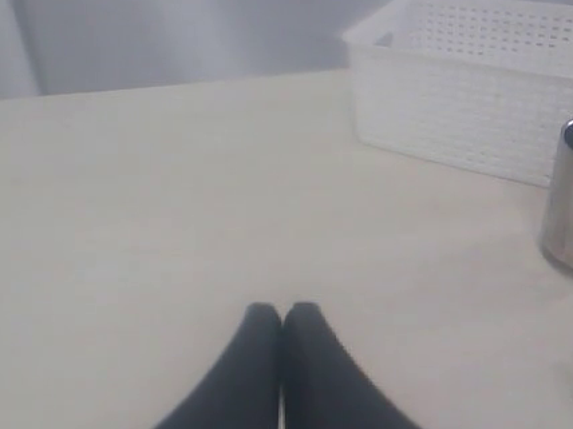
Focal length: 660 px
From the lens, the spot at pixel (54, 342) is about thirty-eight centimetres away.
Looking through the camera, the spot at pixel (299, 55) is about ninety-six centimetres away.
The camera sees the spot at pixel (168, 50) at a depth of ninety-one centimetres.
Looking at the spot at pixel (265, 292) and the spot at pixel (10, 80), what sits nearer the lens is the spot at pixel (265, 292).
